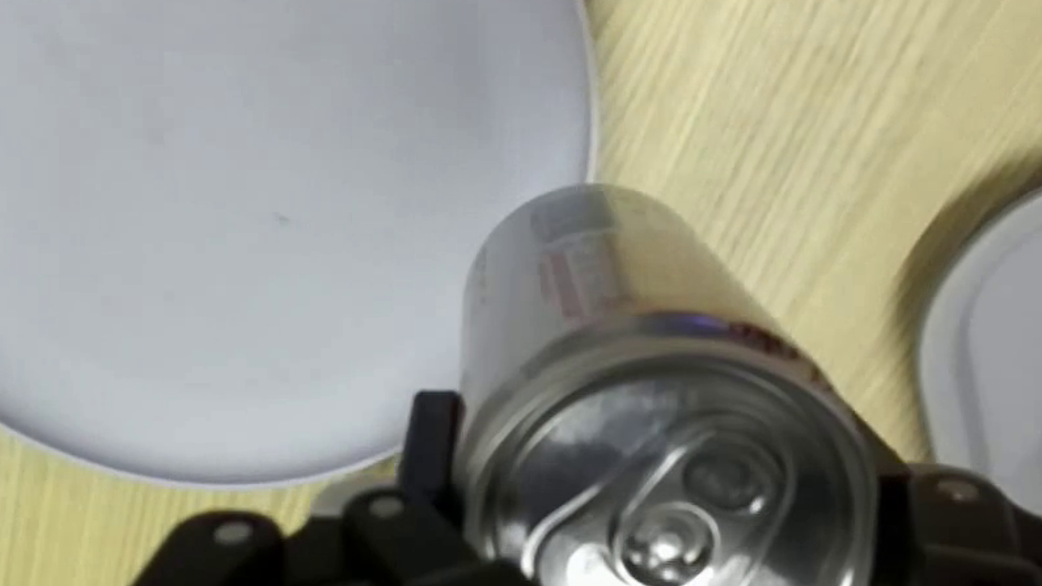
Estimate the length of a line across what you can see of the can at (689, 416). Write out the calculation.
Actual size: about 5.3 cm
Edge pixels: (468, 414), (853, 419)
Apparent size = sqrt((853 - 468)^2 + (419 - 414)^2) = 385 px
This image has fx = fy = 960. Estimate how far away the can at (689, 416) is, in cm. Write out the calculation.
Distance = focal length * actual size / apparent size = 960 * 5.3 / 385 = 13.2 cm
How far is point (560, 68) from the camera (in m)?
0.284
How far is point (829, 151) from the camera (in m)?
0.300
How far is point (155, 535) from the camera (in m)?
0.390
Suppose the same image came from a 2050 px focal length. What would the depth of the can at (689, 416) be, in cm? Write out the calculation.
Distance = focal length * actual size / apparent size = 2050 * 5.3 / 385 = 28.2 cm
